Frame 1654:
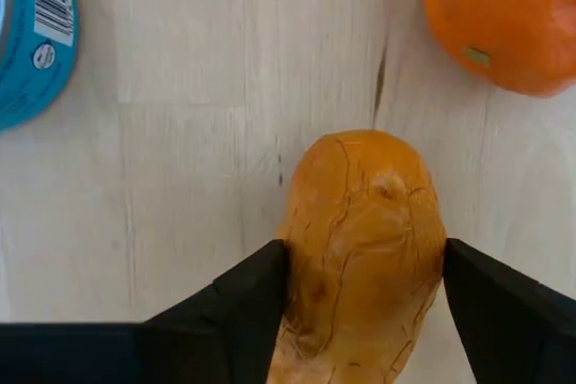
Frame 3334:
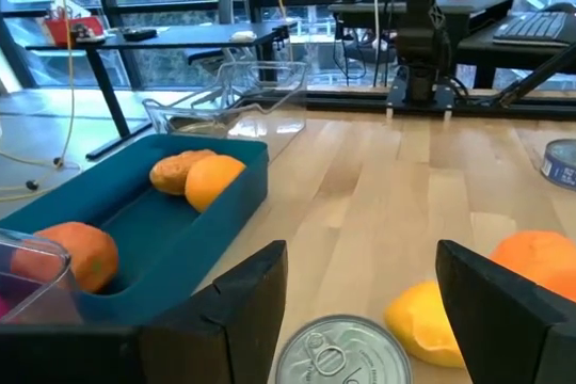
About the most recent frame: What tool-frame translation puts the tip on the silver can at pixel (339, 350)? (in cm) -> Left: 0.2 centimetres, down: 12.1 centimetres and forward: 8.4 centimetres.
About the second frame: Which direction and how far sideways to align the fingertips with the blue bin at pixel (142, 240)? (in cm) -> Left: 22.1 centimetres.
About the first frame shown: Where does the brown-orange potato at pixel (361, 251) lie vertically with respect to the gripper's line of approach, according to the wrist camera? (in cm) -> Up: 1.4 centimetres.
